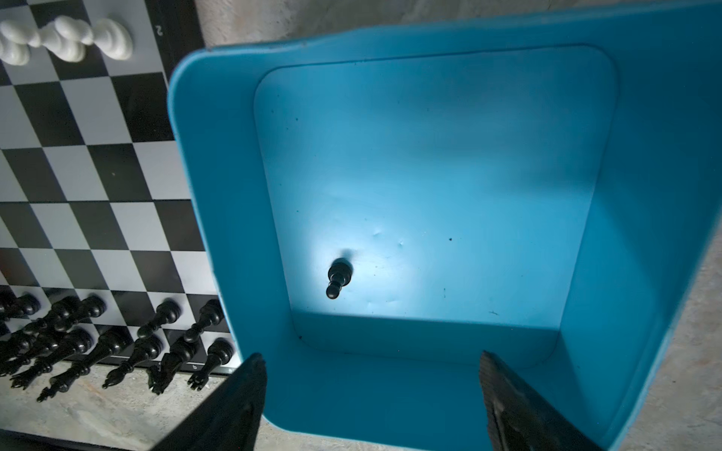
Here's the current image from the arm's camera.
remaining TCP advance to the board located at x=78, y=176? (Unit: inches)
Approx. 3.6 in.

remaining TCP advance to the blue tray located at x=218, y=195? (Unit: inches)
Approx. 1.8 in.

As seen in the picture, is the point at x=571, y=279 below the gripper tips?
No.

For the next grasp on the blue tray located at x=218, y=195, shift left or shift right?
Left, no doubt.

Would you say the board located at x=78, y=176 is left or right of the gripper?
The board located at x=78, y=176? left.

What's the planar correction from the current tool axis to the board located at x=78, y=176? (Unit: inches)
Shift 7.0 in left and 1.6 in up.

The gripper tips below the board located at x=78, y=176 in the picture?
Yes.

